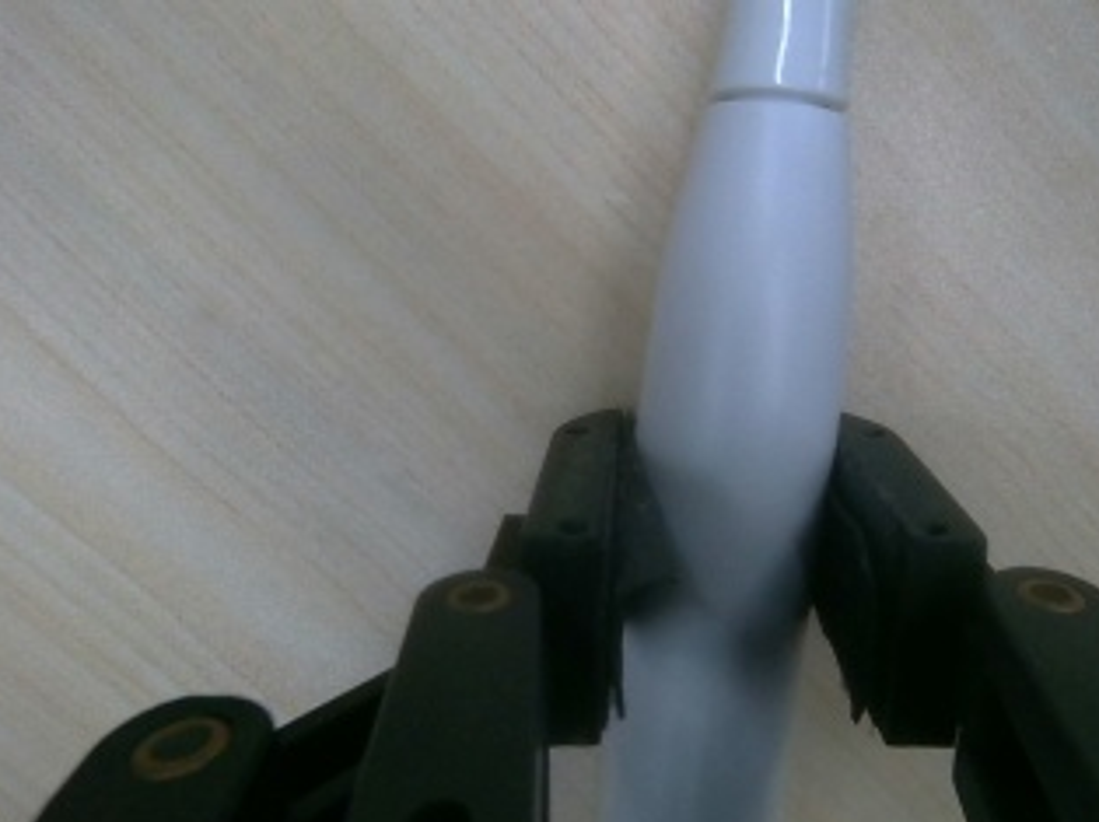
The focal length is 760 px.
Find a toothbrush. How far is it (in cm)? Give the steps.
Location: (743, 376)
Endpoints: (638, 411), (833, 428)
Size in the image = sqrt((833 - 638)^2 + (428 - 411)^2) = 196 px
Physical size ≈ 2.2 cm
Distance from the camera = focal length * physical size / size in the image = 760 * 2.2 / 196 = 8.5 cm
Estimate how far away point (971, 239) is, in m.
0.105
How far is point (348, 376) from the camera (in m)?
0.111
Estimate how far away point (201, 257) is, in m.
0.108
